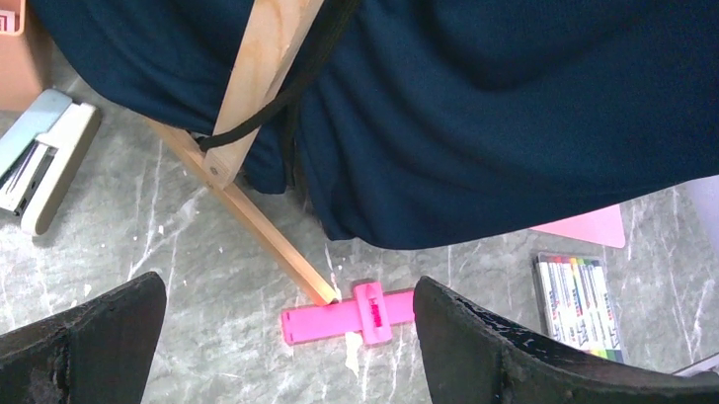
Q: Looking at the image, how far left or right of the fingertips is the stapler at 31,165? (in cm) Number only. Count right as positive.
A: -18.2
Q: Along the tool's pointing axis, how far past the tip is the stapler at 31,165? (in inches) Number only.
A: 5.3
